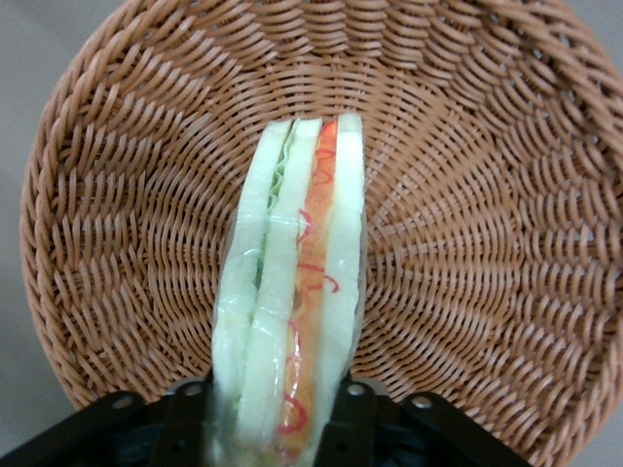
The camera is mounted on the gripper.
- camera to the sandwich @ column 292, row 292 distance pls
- 5.1 in
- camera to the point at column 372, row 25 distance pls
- 6.9 in
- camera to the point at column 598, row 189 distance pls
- 6.6 in
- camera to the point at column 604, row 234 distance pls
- 6.7 in
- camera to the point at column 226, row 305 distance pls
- 5.2 in
